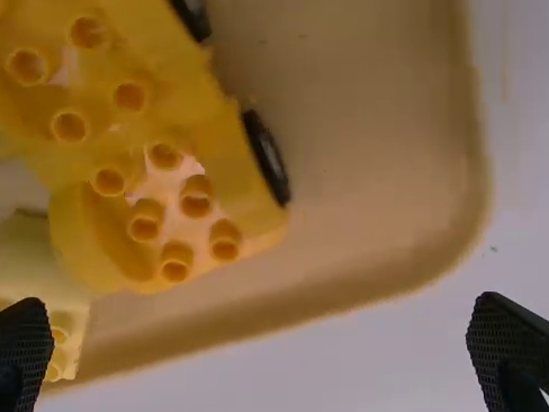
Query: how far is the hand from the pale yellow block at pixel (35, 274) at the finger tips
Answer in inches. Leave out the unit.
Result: 3.1
